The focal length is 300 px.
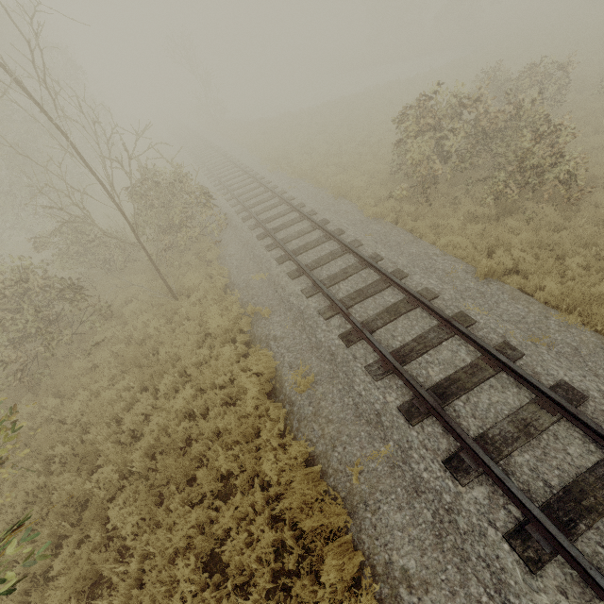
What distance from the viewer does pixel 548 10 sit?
34.5m

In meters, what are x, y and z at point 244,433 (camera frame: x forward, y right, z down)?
(6.05, -1.14, 2.64)

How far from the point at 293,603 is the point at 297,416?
2.65 metres

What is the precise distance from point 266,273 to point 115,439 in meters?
5.81

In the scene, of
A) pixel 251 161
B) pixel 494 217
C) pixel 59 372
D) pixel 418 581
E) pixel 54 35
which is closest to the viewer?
pixel 418 581

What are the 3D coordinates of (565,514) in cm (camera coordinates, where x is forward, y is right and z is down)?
(380, 332, 268)

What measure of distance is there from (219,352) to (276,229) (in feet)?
17.5

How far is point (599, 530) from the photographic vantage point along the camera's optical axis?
12.0 ft

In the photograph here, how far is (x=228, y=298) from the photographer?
934 cm

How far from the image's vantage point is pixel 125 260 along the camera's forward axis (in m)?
13.0

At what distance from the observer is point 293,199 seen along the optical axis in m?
13.1

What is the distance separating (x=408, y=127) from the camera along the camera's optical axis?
32.7ft

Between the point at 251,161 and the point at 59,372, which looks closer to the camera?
the point at 59,372

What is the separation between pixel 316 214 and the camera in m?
11.6

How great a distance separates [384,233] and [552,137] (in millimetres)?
4813

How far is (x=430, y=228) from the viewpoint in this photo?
379 inches

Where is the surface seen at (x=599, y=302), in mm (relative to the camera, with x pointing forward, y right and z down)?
(6133, 6047, 10)

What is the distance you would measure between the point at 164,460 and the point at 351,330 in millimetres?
4682

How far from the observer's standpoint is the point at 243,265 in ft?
34.4

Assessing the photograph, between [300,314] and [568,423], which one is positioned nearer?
[568,423]

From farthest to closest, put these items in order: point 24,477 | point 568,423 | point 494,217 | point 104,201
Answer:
point 104,201
point 494,217
point 24,477
point 568,423

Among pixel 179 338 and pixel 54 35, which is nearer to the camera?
pixel 179 338
